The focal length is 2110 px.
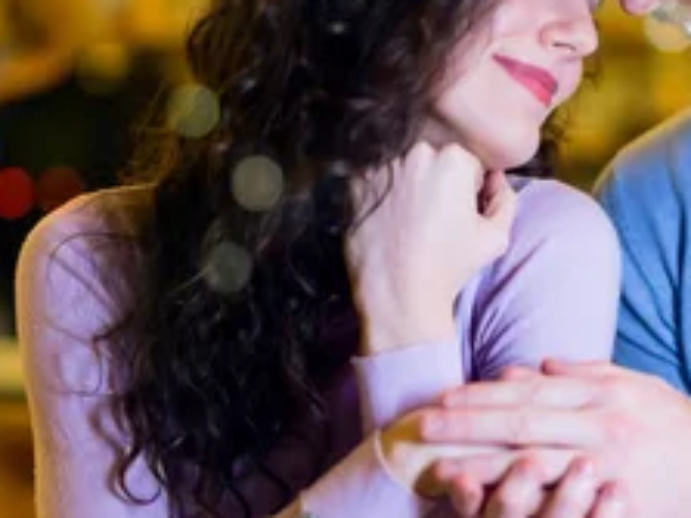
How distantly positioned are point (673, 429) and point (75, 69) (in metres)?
4.22

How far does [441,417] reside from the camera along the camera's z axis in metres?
1.36

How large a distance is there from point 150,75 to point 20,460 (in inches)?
69.4

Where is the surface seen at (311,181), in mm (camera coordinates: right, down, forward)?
(-25, -57, 1557)

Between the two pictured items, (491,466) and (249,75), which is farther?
(249,75)

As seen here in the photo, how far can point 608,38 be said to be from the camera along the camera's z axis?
5.51m

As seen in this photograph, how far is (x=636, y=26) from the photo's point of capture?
17.8 ft

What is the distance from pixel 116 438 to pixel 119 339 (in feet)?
0.25

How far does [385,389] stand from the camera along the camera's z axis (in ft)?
4.75

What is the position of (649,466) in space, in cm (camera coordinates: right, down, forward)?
(20, 14, 137)

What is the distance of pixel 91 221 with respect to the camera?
1.63m

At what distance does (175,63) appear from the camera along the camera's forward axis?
5.93 m

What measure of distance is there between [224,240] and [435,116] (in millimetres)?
184

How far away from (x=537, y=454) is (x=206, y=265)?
0.35m

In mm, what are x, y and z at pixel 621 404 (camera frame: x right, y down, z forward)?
(182, 96, 1384)

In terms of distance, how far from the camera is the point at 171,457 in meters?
1.54

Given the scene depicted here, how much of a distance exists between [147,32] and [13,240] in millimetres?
1173

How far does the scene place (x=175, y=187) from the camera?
1.63 metres

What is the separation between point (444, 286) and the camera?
4.82 feet
